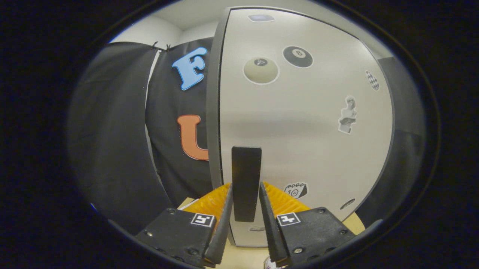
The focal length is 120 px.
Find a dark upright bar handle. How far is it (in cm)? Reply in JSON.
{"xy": [246, 175], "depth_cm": 12.9}
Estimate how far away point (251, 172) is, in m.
0.128
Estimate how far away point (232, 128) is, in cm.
15.7
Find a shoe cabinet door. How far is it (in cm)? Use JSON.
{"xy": [299, 127], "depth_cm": 14.5}
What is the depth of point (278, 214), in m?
0.072
